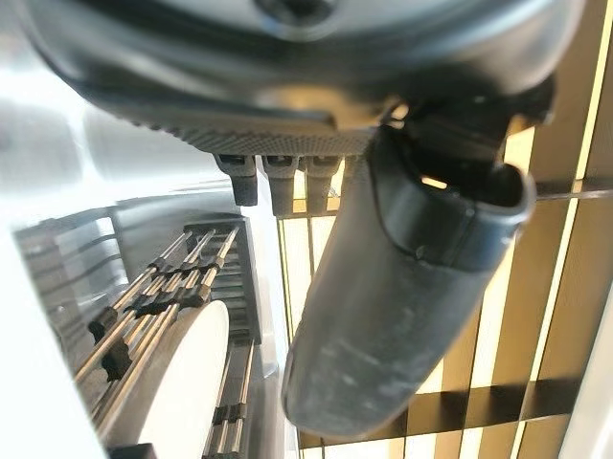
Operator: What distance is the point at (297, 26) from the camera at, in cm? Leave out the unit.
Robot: 4.2
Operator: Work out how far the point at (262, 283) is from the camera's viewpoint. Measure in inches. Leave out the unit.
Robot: 19.7
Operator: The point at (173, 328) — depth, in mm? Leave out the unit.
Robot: 212
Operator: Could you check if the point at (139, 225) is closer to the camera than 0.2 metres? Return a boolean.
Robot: False
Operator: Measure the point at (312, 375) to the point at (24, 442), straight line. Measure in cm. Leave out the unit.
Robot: 7.2
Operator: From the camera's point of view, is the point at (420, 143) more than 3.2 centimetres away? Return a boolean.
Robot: True
